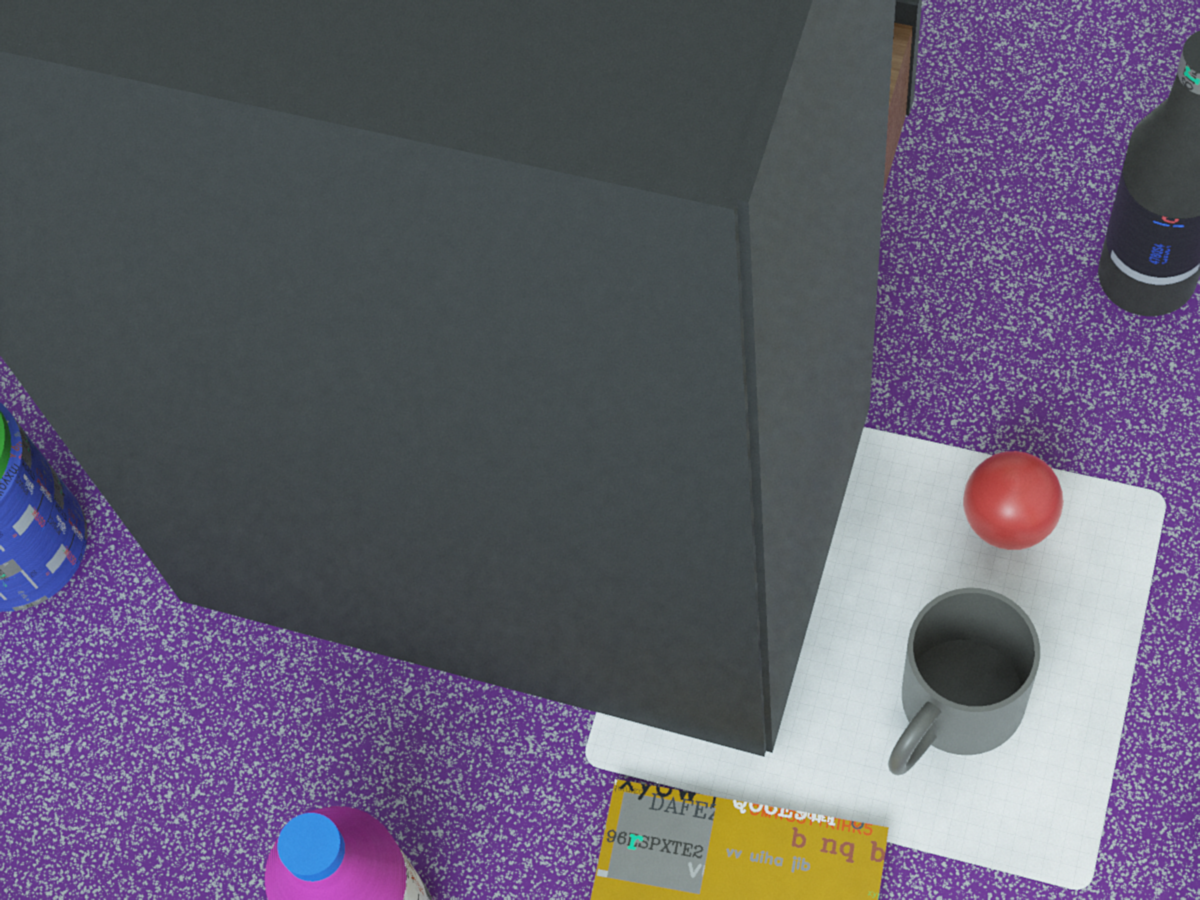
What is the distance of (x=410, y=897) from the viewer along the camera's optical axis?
1.10m

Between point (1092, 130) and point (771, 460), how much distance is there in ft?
1.88

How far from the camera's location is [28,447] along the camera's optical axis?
1.21m

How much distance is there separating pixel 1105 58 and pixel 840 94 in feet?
2.02

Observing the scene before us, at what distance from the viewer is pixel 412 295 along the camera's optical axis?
80.4 centimetres

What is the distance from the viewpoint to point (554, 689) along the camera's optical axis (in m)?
1.22

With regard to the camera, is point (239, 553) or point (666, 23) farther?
point (239, 553)

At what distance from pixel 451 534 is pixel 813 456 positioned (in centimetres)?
18.0

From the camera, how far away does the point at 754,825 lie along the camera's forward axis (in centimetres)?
118.5

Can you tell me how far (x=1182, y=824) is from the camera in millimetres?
1177

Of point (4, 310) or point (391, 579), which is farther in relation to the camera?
point (391, 579)

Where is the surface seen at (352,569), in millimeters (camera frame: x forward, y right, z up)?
(1128, -130, -63)

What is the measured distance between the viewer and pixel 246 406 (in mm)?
960

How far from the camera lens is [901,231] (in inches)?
53.07

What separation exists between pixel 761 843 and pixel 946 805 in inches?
4.16

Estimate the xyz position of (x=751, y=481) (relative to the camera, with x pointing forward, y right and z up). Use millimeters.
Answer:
(874, 61, -13)

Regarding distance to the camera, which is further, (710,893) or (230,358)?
(710,893)
